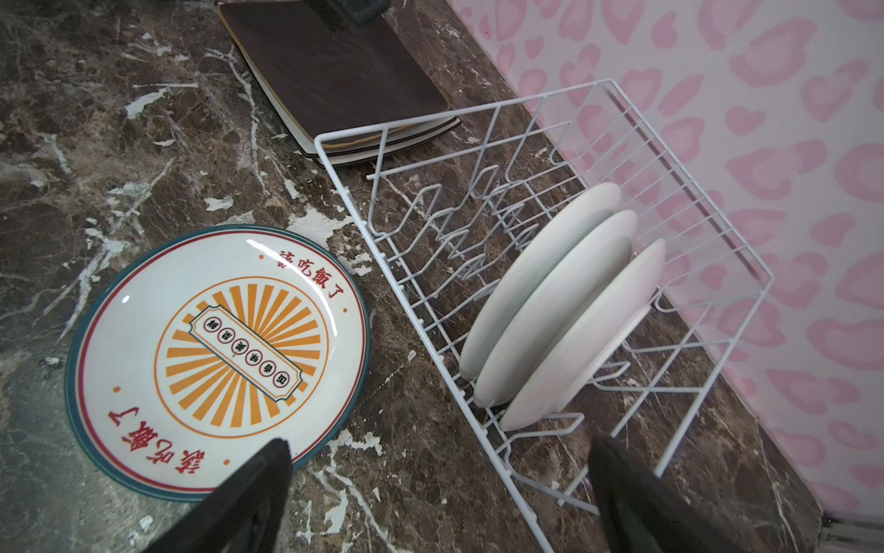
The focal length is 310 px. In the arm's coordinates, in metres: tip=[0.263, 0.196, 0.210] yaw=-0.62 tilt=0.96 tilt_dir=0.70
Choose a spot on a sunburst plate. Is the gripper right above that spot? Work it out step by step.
Sunburst plate: pixel (215, 335)
Going straight down, the gripper lands at: (358, 445)
Gap right in the picture ≈ -0.123 m
Gap up in the picture ≈ 0.077 m
Picture right, in the arm's axes = (cos(yaw), sin(yaw)) = (cos(-0.62), sin(-0.62)) = (0.814, -0.581)
Picture up, in the arm's axes = (-sin(yaw), cos(yaw)) = (0.581, 0.814)
Move = gap right · picture right + gap up · picture up = -0.123 · (0.814, -0.581) + 0.077 · (0.581, 0.814) = (-0.055, 0.134) m
Goal = tip + move = (0.263, 0.196) + (-0.055, 0.134) = (0.208, 0.330) m
Distance to move = √((-0.055)² + 0.134²) = 0.145 m
Lined up (within 0.02 m)? 0.145 ≥ 0.02, so no
